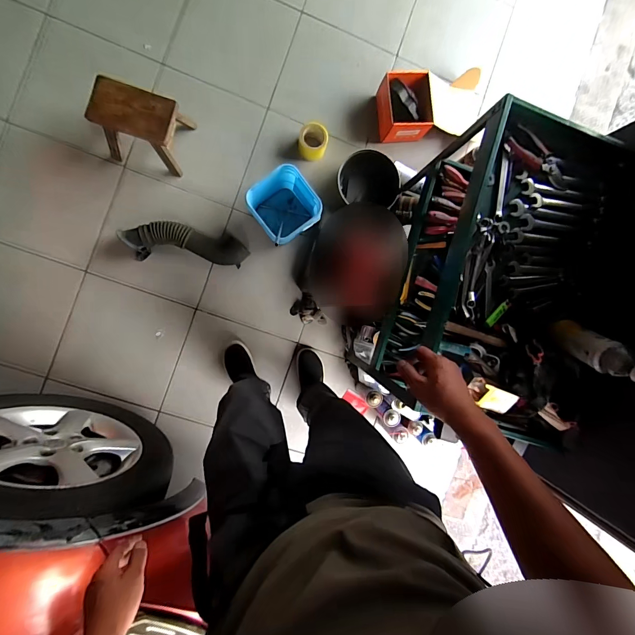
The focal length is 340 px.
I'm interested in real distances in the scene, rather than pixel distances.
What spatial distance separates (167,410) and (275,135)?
3.639 feet

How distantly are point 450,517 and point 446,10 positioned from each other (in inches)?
81.95

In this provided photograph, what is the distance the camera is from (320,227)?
4.081ft

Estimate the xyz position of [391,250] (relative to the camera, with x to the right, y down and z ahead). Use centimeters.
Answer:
(25.2, -23.0, 115.7)

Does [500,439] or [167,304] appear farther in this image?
[167,304]

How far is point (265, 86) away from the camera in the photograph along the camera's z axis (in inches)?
49.81

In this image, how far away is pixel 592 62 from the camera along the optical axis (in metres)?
1.38

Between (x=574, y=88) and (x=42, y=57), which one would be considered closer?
(x=42, y=57)

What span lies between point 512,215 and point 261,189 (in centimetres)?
76.6

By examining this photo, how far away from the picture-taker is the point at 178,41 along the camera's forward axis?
47.88 inches

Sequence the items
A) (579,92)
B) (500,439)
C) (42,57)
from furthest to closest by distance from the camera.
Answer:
(579,92), (42,57), (500,439)

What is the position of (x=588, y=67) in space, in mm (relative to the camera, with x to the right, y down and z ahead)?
(1140, -1051, 1380)

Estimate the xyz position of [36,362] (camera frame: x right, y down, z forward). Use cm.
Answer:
(-99.6, 15.5, 125.7)

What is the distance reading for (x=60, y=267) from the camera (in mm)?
1229

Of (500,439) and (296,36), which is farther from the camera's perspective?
(296,36)

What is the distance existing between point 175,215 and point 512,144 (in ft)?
3.42

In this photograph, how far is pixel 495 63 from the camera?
52.58 inches

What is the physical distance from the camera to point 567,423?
698mm

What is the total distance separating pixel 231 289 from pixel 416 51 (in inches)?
46.16

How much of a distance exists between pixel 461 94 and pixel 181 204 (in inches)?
43.97

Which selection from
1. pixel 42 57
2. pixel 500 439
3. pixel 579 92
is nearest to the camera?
pixel 500 439

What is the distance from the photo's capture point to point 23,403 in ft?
3.55

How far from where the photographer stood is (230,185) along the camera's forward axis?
126.7 cm
